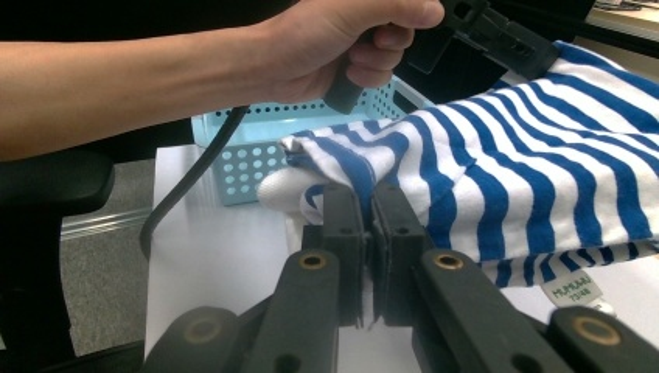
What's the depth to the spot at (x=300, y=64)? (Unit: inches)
8.3 inches
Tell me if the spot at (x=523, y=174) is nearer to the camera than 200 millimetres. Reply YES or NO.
YES
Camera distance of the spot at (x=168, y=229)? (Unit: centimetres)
35.3 centimetres
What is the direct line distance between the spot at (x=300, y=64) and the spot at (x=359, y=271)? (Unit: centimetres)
16.5 centimetres
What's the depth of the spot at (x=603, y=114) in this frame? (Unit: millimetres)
171 millimetres
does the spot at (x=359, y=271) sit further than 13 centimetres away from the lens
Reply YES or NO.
NO
